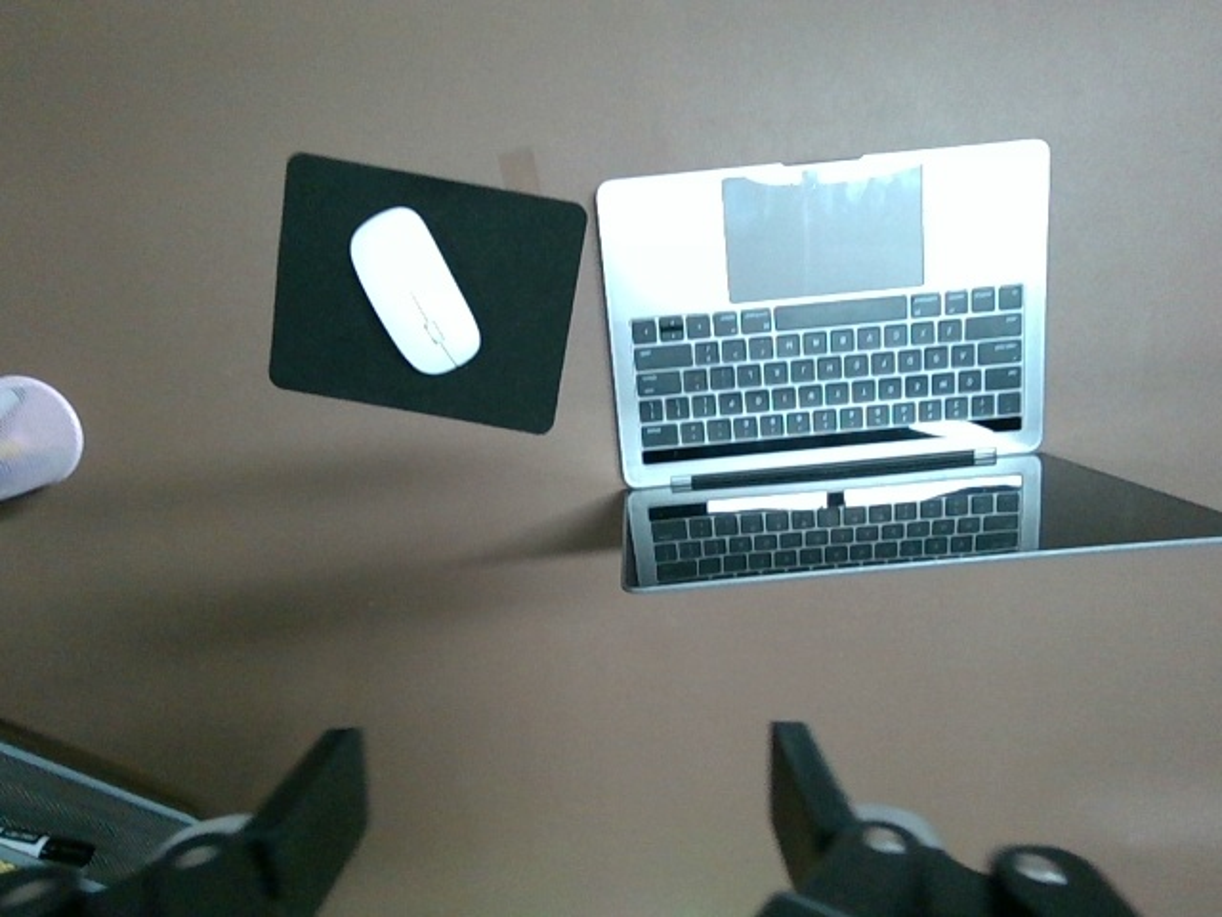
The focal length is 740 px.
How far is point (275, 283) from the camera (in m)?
0.513
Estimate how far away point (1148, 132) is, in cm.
49.0
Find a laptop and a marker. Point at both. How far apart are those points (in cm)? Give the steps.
Laptop: at (829, 323), depth ≈ 51.0 cm
Marker: at (48, 849), depth ≈ 55.4 cm
Difference in the image plane ≈ 69.2 cm
Depth difference = 55.4 - 51.0 = 4.4 cm
Distance = √(difference in the image plane² + depth difference²) = √(69.2² + 4.4²) = 69.3 cm
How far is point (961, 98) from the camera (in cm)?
48.6
